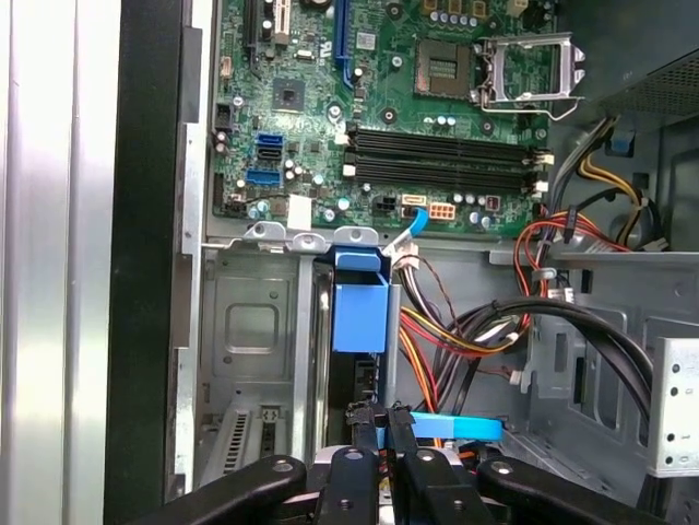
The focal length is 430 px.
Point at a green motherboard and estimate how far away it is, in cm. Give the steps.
Position in the image: (345, 108)
Endpoints: (216, 102), (547, 120)
Apparent size = √((547 − 216)² + (120 − 102)²) = 331 px
Physical size ≈ 24.1 cm
Depth = focal length × physical size / apparent size = 430 × 24.1 / 331 = 31.3 cm
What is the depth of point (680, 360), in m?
0.183
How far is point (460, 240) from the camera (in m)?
0.330
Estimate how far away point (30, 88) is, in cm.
28.5
